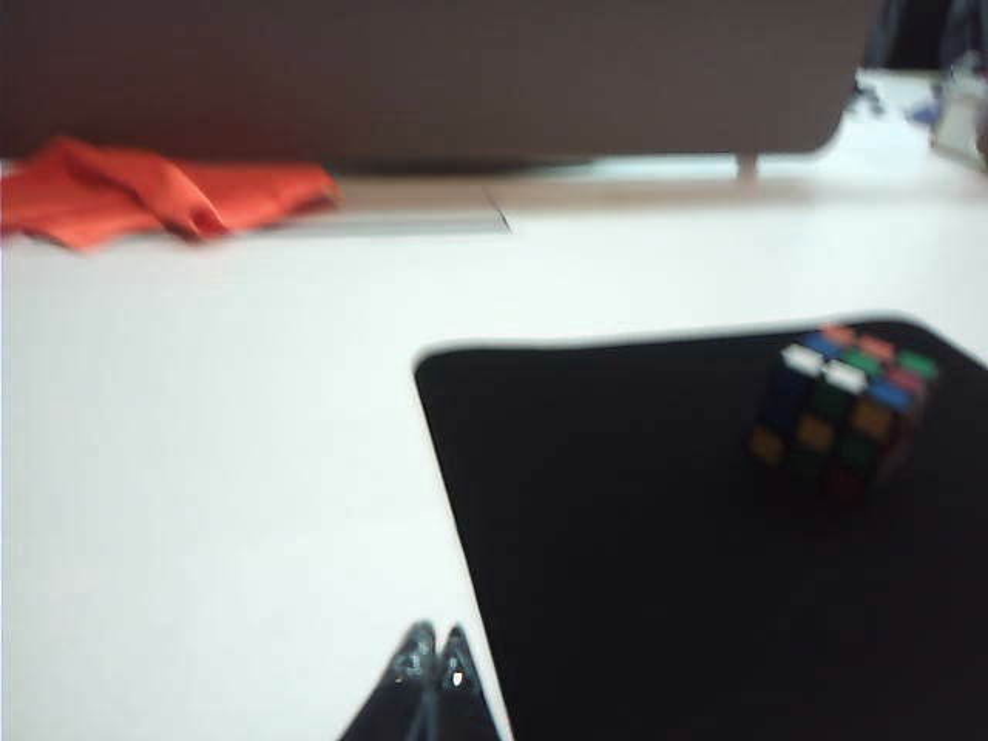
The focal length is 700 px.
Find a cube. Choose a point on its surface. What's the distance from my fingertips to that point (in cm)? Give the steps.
Where the fingertips would meet: at (438, 653), depth ≈ 9.5 cm
Cube: at (845, 400), depth ≈ 31.4 cm
Ahead = object depth − fingertip depth = 31.4 − 9.5 = 21.9 cm
Right of the fingertips ≈ 16.0 cm
Down from the fingertips ≈ -2.5 cm
Total distance = √(ahead² + right² + down²) = √(21.9² + 16.0² + (-2.5)²) = 27.2 cm
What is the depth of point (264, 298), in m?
0.475
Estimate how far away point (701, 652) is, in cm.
25.7
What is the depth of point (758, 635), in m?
0.265
